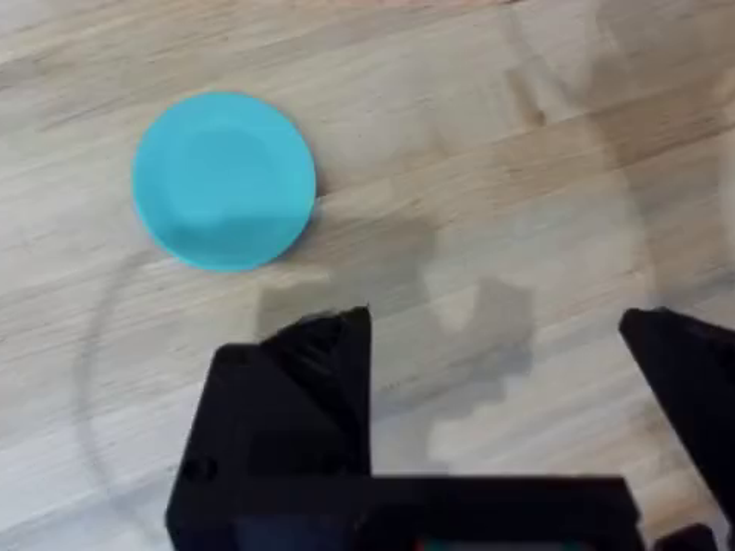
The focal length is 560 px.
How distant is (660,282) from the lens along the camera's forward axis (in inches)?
16.25

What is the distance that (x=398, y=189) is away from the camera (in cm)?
38.5

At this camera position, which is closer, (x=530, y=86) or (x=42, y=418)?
(x=42, y=418)

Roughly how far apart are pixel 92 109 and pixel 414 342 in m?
0.259

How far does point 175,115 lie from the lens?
0.357 metres

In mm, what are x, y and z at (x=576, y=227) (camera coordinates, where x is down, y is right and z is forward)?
(-35, 151, 403)

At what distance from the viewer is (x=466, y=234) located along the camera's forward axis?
392 mm

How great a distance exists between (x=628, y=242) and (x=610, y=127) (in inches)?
3.34

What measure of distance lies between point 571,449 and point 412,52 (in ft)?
0.997

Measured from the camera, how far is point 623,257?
409 mm

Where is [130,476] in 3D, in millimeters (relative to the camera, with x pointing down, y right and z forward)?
(130, -153, 360)

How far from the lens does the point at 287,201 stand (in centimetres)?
36.8

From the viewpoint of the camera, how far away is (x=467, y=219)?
0.392 metres

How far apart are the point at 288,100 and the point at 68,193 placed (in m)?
0.153

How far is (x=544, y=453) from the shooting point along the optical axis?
400 millimetres

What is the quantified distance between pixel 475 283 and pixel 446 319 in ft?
0.106

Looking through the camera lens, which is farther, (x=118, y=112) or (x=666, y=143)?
(x=666, y=143)

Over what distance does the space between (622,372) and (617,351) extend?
0.054 feet

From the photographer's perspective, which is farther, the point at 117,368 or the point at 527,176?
the point at 527,176

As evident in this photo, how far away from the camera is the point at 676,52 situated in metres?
0.415

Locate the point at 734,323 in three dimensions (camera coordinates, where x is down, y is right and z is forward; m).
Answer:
(0.037, 0.278, 0.420)
